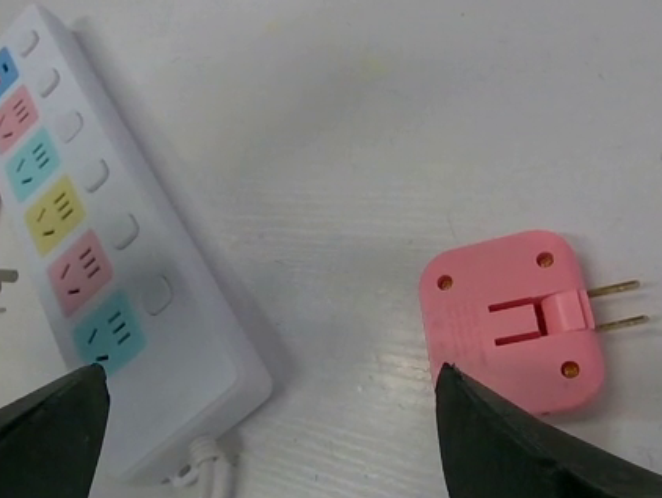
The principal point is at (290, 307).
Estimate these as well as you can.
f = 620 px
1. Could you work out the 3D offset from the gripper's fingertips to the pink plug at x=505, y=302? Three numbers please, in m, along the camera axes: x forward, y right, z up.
0.069, 0.082, 0.020
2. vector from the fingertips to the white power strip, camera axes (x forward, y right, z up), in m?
0.128, -0.064, 0.019
